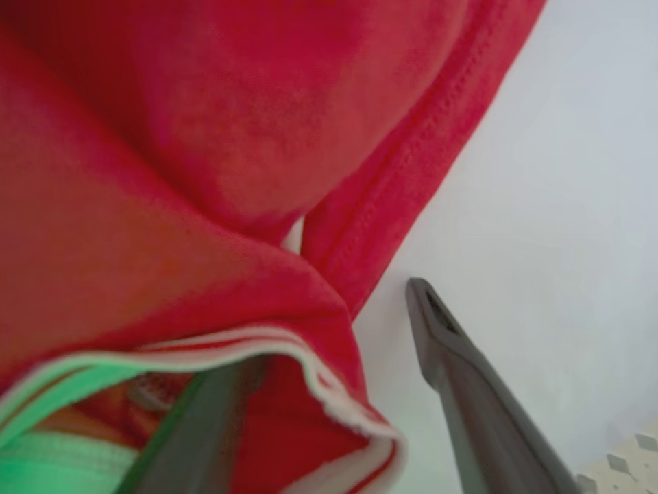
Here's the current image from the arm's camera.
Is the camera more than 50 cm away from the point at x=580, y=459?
Nope.
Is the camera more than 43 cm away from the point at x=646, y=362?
Nope.
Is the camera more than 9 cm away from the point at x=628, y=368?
Yep.
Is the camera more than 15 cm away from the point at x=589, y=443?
Yep.
